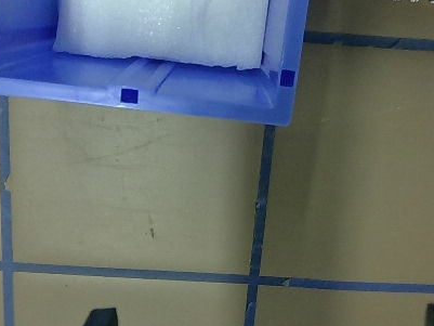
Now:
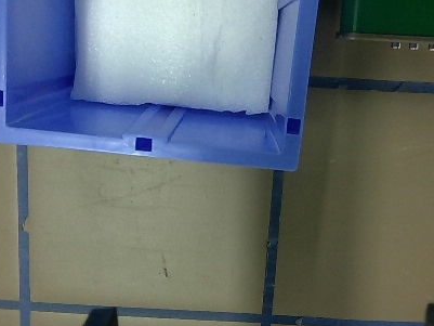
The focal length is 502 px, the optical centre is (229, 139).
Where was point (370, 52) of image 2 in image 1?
[367, 7]
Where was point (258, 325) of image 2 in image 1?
[245, 286]
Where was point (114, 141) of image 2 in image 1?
[97, 92]
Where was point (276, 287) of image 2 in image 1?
[265, 248]
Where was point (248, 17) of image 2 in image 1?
out of view
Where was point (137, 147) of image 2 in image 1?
[123, 99]
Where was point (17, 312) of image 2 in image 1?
[0, 273]
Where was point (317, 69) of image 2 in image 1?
[312, 23]
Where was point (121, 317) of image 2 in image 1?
[107, 279]
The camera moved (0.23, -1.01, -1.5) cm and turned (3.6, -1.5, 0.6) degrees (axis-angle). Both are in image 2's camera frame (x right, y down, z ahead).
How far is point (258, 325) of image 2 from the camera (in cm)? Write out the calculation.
Same point in image 1: (245, 286)
Lens distortion: small
Corrected for the turn = (245, 286) rotated by (-3.6, 1.5, -0.6) degrees = (260, 321)
Parallax in y = 321 - 325 = -4 px, too small to triangulate
Depth ≈ 50.1 cm
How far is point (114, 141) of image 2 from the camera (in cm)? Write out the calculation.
Same point in image 1: (97, 92)
Lens distortion: small
Corrected for the turn = (97, 92) rotated by (-3.6, 1.5, -0.6) degrees = (111, 125)
Parallax in y = 125 - 141 = -16 px
Pixels from centre = 125 - 139 = -14 px
Depth = (focal length * move down - pixels from centre * move ahead) / parallax = (502 * (-1.01) - (-14) * (-1.5)) / (-16) = (-507.02 - 21) / (-16) = -528.02 / (-16) = 33.0 cm
